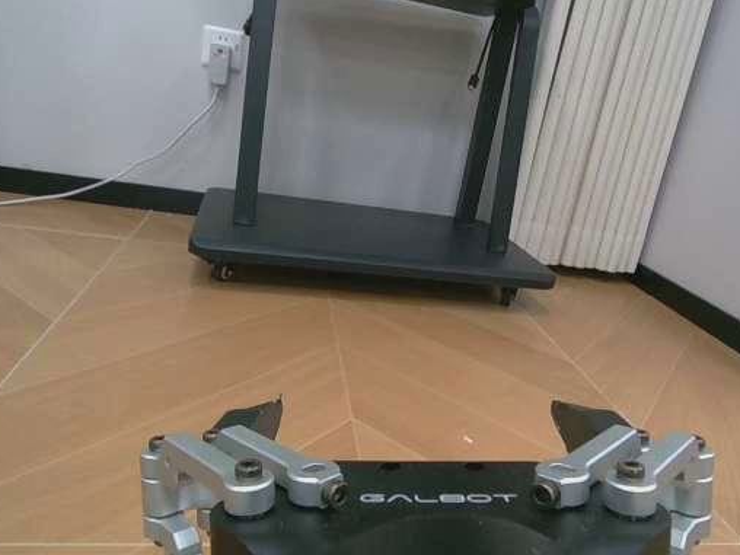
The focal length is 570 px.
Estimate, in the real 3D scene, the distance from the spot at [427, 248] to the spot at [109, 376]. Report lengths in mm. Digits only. 655
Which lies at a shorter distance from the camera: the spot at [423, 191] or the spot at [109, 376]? spot at [109, 376]
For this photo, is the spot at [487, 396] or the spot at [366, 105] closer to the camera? spot at [487, 396]
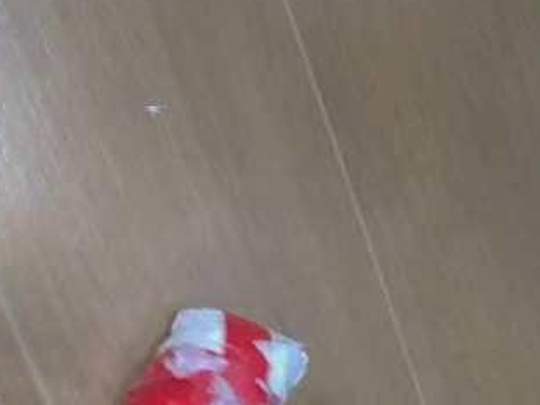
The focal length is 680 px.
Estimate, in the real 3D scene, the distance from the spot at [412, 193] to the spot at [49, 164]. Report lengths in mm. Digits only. 156
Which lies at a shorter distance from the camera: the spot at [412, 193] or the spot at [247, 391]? spot at [247, 391]
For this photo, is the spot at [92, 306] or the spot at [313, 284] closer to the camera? spot at [92, 306]
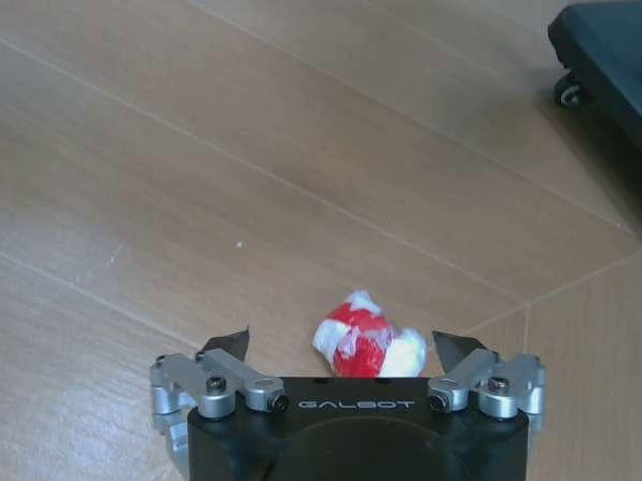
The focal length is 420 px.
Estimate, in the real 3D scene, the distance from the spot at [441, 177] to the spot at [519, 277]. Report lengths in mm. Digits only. 111
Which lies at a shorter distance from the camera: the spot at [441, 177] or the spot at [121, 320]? spot at [121, 320]
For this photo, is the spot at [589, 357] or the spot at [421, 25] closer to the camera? spot at [589, 357]
